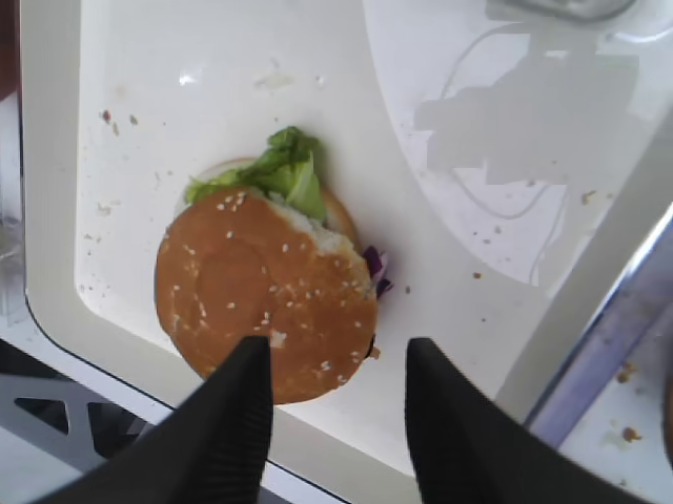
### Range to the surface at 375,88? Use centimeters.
19.3 cm

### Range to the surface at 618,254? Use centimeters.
18.7 cm

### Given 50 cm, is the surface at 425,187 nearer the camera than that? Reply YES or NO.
YES

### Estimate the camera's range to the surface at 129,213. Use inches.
10.4 in

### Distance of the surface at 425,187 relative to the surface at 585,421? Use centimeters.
12.3 cm

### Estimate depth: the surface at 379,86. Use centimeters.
19.2 cm

